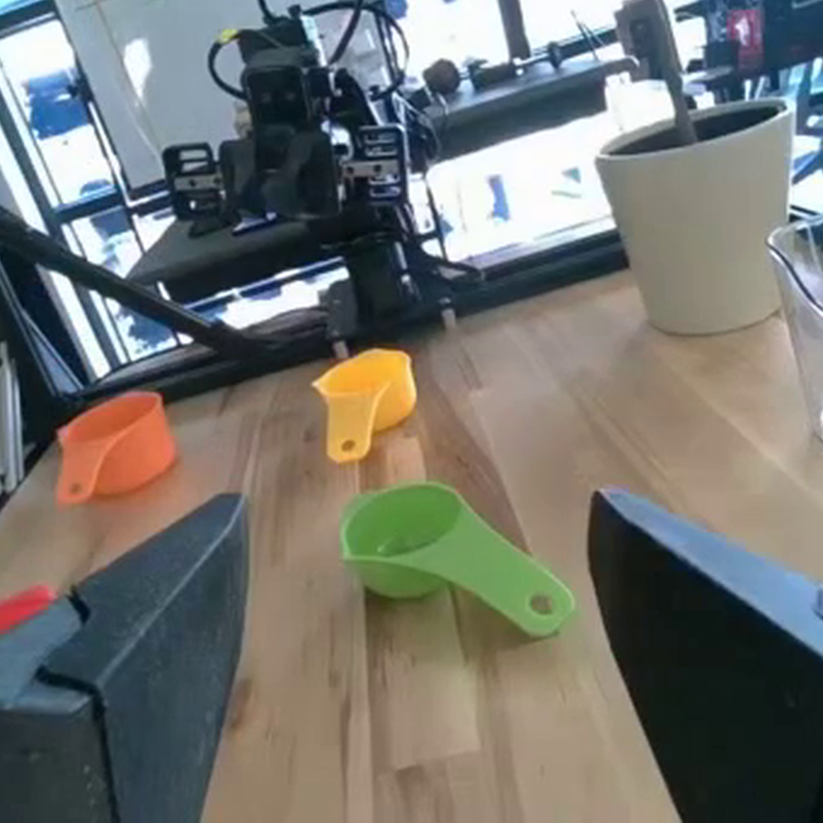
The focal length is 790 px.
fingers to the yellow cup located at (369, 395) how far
Distance from the claw tips to the yellow cup located at (369, 395) is estimated at 43.6 cm.

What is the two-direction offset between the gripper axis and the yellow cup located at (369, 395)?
To center the yellow cup located at (369, 395) on the tool axis, the gripper moves 0.1 cm to the left and 14.0 cm down.

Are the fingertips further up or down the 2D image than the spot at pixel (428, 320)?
The fingertips are further down in the 2D image.

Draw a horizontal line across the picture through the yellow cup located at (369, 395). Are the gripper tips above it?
No.

